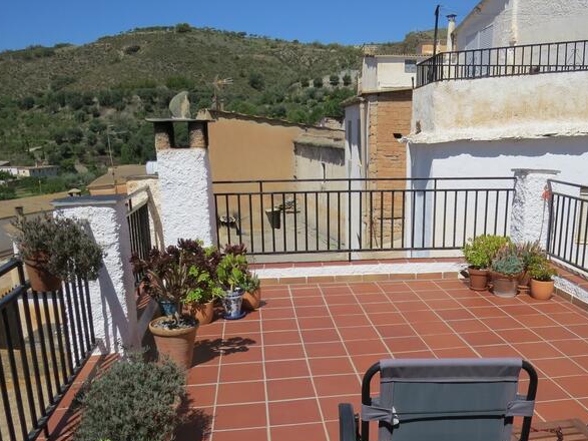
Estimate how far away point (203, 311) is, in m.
4.85
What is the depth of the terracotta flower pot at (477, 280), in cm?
578.5
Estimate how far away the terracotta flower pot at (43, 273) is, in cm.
319.1
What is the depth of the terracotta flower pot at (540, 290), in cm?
547.3
